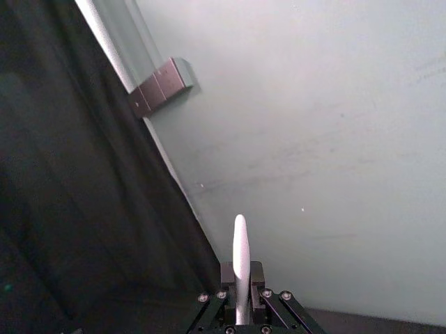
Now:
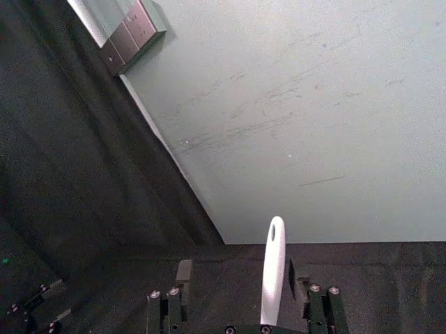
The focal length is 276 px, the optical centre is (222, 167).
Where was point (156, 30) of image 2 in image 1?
[184, 85]
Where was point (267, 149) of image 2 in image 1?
[280, 201]
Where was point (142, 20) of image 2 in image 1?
[172, 75]
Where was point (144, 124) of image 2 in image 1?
[162, 165]
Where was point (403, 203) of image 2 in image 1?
[413, 266]
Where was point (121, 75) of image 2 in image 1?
[145, 118]
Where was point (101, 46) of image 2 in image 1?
[130, 92]
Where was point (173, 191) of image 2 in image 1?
[184, 231]
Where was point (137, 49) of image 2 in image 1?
[164, 98]
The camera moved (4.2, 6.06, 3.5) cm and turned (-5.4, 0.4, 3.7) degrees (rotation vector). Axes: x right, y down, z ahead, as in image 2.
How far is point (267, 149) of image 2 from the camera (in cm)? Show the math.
Same point in image 1: (280, 201)
Lens distortion: small
Without the rotation = (280, 201) rotated by (5.4, -0.4, -3.7) degrees = (279, 171)
Disparity in y = 171 − 149 = 22 px
Pixels from centre = 171 − 167 = 4 px
Depth = (focal length × move down − pixels from centre × move ahead) / disparity = (276 × 6.06 − 4 × 3.5) / 22 = (1672.56 − 14) / 22 = 1658.56 / 22 = 75.4 cm
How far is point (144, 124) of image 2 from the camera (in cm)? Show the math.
Same point in image 1: (162, 165)
Lens distortion: small
Without the rotation = (162, 165) rotated by (5.4, -0.4, -3.7) degrees = (159, 143)
Disparity in y = 143 − 124 = 19 px
Pixels from centre = 143 − 167 = -24 px
Depth = (focal length × move down − pixels from centre × move ahead) / disparity = (276 × 6.06 − (-24) × 3.5) / 19 = (1672.56 − (-84)) / 19 = 1756.56 / 19 = 92.5 cm
